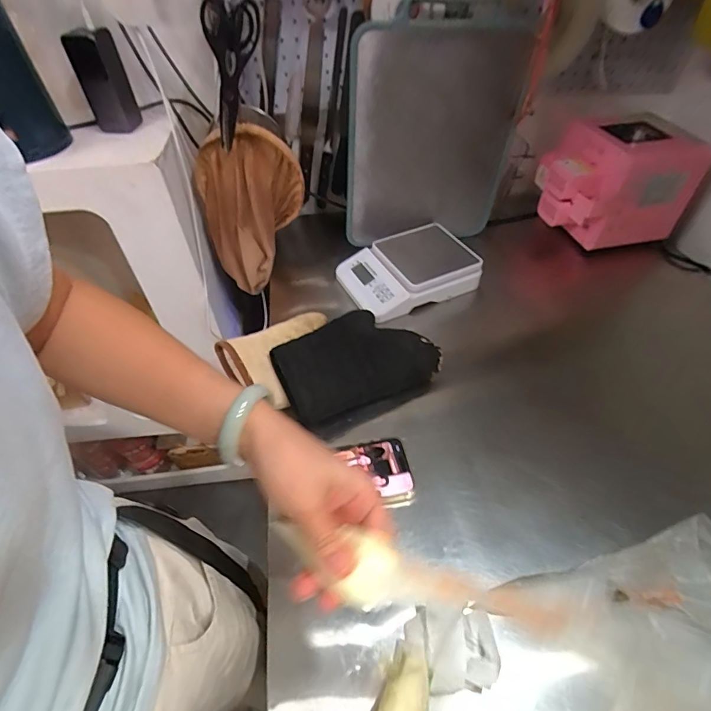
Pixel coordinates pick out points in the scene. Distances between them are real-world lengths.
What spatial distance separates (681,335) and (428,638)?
744mm

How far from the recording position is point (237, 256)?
805 millimetres

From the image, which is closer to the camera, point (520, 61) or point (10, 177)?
point (10, 177)

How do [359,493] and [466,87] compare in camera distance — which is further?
[466,87]

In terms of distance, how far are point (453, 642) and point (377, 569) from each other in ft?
0.615

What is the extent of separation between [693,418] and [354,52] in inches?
35.84

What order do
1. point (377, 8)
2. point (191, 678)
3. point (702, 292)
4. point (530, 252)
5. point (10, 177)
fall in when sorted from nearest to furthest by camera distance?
point (10, 177) < point (191, 678) < point (377, 8) < point (702, 292) < point (530, 252)

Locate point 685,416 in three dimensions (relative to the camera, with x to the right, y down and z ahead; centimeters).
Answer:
(66.0, 12.2, 84.5)

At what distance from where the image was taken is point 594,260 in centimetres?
82.6

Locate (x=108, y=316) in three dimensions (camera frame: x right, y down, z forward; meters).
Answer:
(-0.191, -0.030, 0.327)

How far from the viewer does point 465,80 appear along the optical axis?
645 mm

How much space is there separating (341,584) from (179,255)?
25.00 inches

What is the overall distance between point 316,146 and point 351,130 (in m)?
0.193

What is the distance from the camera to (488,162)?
73.3 centimetres

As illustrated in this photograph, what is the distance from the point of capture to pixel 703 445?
0.833 metres

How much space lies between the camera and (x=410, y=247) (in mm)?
756

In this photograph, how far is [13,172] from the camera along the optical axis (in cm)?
22.6

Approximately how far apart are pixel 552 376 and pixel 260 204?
0.759 m

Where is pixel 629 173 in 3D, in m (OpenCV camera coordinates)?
(0.446, -0.297, 0.688)

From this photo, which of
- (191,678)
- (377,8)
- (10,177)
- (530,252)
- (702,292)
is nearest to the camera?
(10,177)

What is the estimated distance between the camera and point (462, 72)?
0.634 m

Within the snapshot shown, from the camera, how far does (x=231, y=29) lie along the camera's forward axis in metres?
0.595

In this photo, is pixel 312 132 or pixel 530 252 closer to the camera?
pixel 530 252
